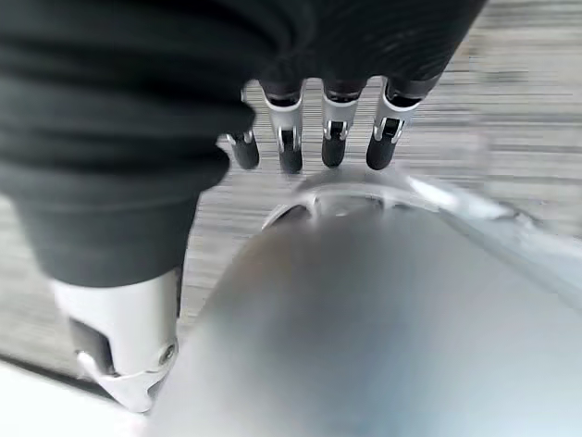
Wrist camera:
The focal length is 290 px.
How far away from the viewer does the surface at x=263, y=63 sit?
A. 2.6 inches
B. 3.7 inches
A.

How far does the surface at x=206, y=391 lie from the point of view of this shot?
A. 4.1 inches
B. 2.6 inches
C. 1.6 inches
A.

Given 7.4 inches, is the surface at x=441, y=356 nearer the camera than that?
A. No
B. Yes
B.

